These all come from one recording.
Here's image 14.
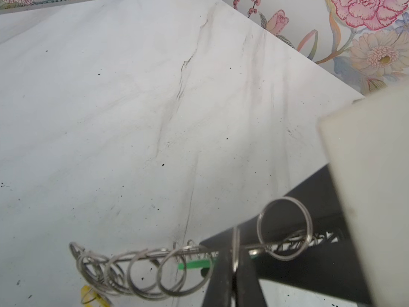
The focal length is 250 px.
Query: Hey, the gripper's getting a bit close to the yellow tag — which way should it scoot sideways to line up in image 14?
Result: Left
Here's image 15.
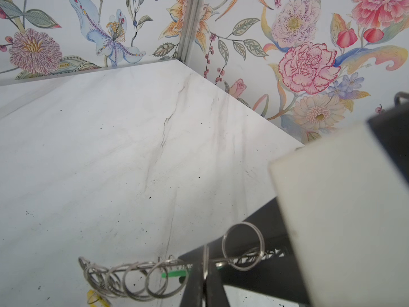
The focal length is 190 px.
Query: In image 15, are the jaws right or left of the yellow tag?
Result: Right
